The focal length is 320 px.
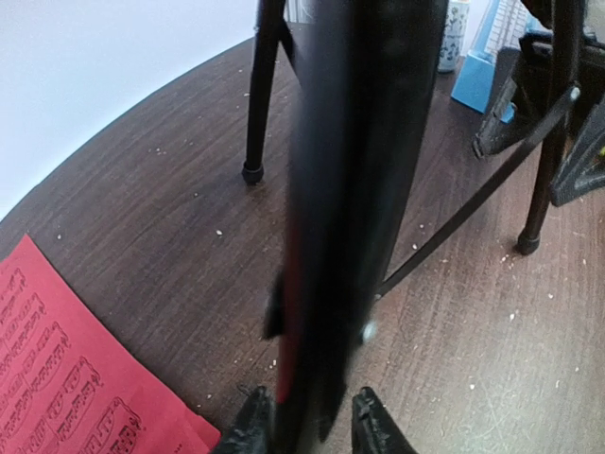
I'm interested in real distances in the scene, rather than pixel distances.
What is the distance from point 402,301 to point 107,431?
8.46 inches

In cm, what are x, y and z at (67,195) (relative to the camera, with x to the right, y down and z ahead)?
(-27.5, -4.7, 28.6)

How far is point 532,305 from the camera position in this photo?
7.64 inches

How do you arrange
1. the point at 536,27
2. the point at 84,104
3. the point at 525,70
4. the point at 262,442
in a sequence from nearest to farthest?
the point at 262,442
the point at 525,70
the point at 536,27
the point at 84,104

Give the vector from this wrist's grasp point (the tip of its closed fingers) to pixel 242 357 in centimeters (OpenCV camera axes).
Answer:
(-4.4, 2.2, 9.3)

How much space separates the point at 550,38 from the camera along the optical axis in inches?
5.46

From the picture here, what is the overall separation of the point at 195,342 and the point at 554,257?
0.29m

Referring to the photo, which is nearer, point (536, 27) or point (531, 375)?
point (531, 375)

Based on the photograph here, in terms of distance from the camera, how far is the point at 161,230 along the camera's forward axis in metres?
0.25

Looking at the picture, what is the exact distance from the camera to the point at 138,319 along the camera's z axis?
0.20m

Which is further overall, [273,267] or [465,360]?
[273,267]

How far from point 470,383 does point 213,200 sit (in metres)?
0.24

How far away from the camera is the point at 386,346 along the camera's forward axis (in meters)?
0.19

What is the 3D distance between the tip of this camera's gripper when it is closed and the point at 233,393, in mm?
100

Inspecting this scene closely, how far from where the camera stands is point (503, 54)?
0.529ft

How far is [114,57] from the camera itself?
1.154 ft

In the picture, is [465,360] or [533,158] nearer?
[465,360]

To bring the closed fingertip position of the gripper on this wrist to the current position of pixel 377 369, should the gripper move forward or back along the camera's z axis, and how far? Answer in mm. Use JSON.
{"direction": "forward", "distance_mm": 85}

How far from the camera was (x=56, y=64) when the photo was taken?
281 millimetres

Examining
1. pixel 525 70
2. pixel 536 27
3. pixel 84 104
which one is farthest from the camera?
pixel 84 104

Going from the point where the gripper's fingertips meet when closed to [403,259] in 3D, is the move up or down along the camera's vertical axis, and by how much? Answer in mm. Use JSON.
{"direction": "up", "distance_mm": 36}

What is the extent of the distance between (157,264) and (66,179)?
8.35 inches

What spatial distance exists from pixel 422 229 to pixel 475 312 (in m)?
0.08

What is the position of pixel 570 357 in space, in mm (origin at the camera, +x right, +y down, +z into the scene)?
(188, 87, 166)

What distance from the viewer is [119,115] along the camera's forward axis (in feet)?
1.25

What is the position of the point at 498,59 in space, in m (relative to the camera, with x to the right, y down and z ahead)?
(0.125, -0.118, 0.164)

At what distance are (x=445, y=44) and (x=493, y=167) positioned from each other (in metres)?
0.22
